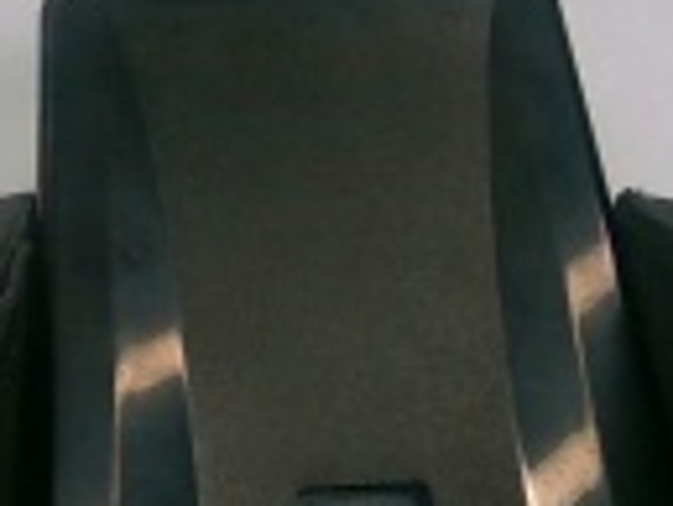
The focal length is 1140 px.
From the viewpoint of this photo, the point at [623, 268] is 3.6 inches away.
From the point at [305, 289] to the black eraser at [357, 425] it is 0.4 inches.
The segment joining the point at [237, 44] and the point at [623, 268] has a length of 1.4 inches.
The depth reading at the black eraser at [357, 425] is 3.2 inches.
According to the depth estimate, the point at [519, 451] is 3.2 inches from the camera.
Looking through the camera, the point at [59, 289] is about 3.3 inches away.
